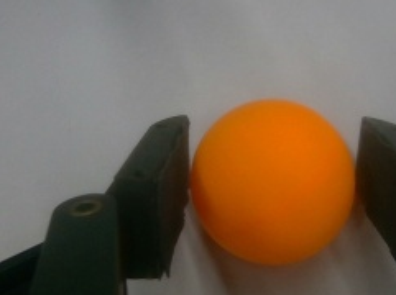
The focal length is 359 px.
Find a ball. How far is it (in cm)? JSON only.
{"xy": [271, 180], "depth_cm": 7.7}
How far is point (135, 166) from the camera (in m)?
0.069
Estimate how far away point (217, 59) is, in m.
0.138
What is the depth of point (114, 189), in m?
0.065
